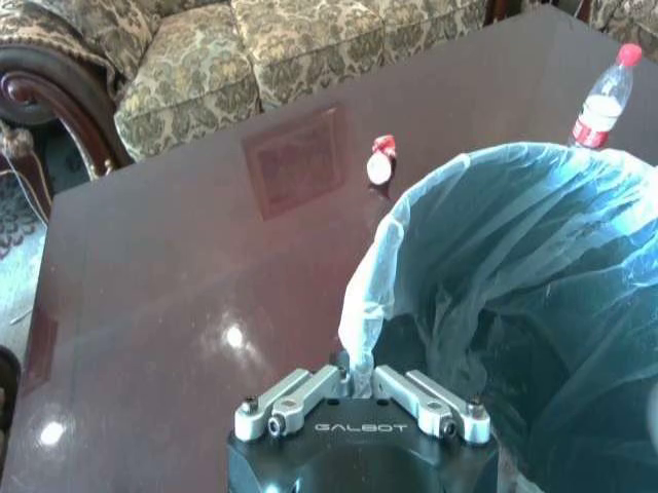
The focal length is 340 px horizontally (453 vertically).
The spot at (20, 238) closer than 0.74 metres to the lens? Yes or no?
no
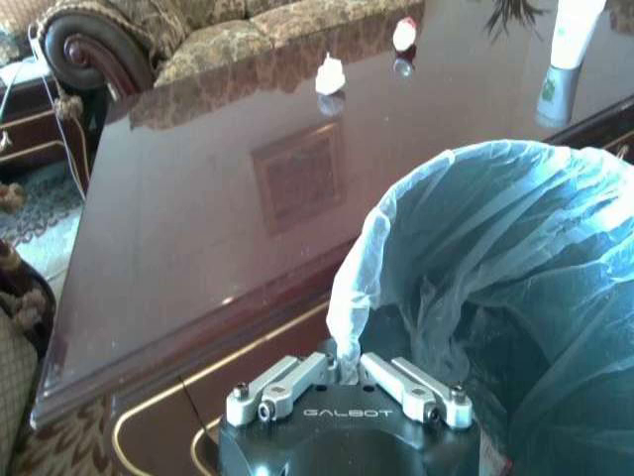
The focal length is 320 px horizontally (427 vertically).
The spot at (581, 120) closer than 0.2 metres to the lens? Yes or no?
no
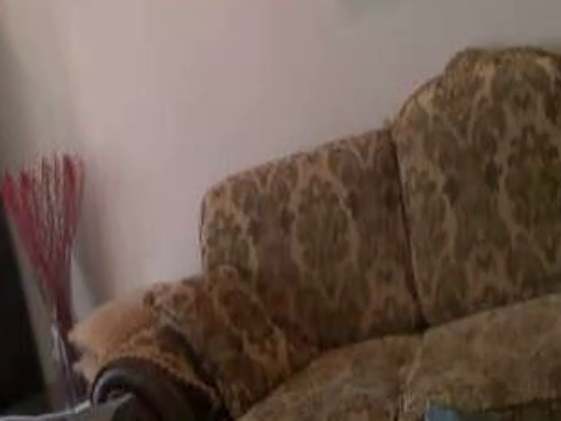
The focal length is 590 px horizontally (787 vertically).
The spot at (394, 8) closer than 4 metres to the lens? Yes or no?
yes
